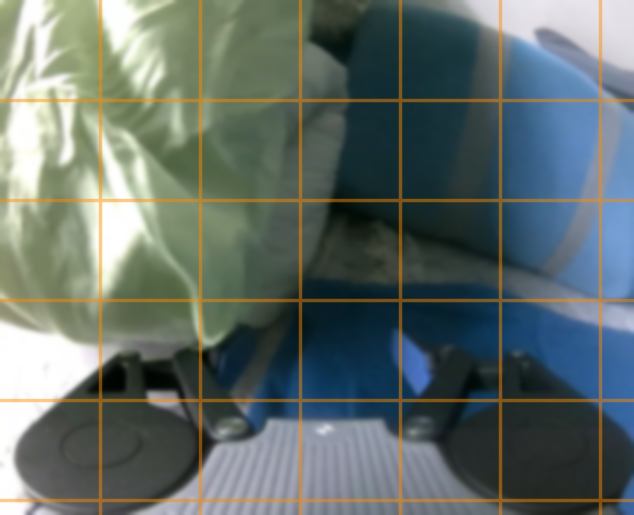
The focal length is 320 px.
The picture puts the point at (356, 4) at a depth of 31 cm.
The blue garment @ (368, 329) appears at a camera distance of 27 cm.
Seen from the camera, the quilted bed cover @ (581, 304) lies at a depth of 36 cm.
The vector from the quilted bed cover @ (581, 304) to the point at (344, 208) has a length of 40 cm.
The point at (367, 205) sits 40 cm from the camera.
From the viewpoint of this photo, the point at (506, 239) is 38 cm away.
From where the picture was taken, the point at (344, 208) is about 43 cm away.
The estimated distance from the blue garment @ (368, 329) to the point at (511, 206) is 26 cm.
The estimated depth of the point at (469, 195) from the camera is 36 cm.
